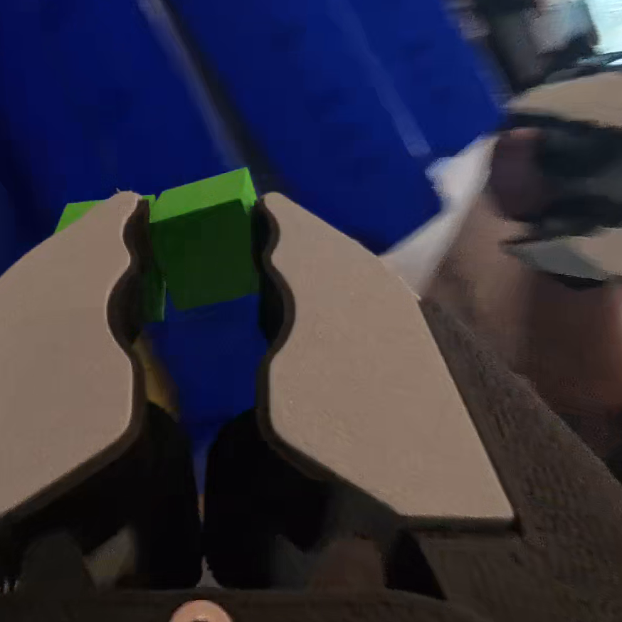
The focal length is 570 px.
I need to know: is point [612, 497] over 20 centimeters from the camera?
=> no
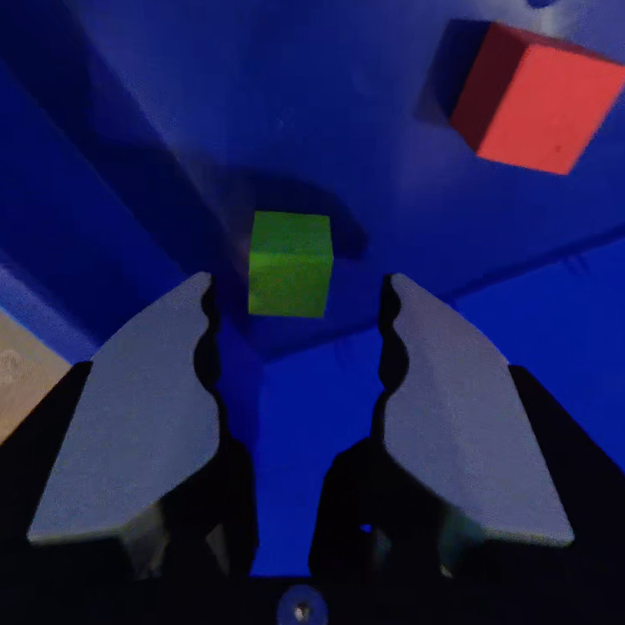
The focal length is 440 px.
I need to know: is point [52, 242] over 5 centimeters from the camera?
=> yes
